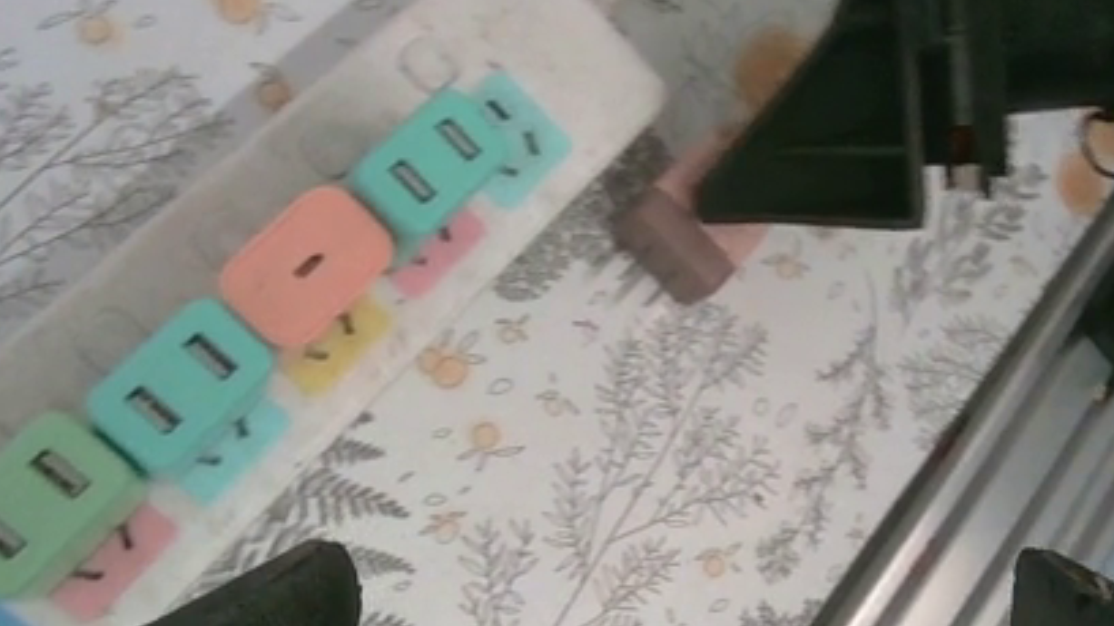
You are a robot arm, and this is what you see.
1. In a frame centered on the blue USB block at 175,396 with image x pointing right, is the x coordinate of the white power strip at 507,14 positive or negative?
Positive
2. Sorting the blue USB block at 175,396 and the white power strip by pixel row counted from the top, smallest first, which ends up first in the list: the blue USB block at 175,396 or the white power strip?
The white power strip
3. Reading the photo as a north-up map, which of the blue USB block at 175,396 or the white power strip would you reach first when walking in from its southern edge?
The blue USB block
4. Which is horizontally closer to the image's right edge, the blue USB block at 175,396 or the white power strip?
The white power strip
